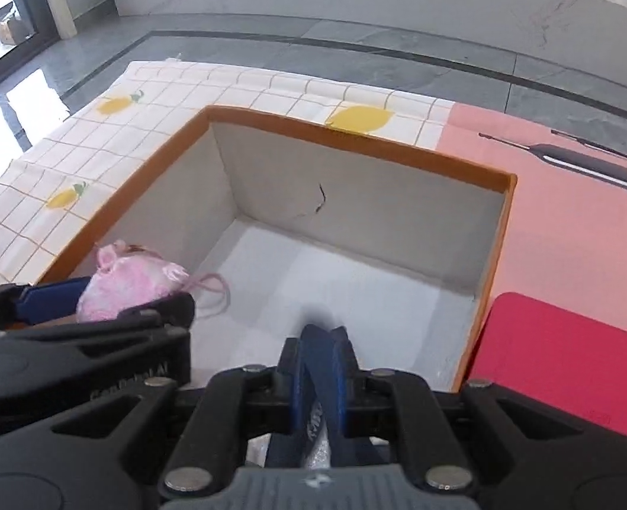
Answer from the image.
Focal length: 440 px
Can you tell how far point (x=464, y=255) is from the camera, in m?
From the lens, point (x=464, y=255) is about 0.282 m away.
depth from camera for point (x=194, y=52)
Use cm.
From the lens, point (x=194, y=52) is about 150.9 cm away.
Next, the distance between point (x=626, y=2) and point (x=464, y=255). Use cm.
The straight-line distance between point (x=626, y=2) and point (x=464, y=255) is 143.5 cm.
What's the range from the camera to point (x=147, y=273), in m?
The camera sees point (x=147, y=273) at a depth of 0.192 m.
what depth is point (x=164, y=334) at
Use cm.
The camera is separated from point (x=164, y=334) by 13.6 cm.
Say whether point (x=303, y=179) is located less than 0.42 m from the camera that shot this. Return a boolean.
True
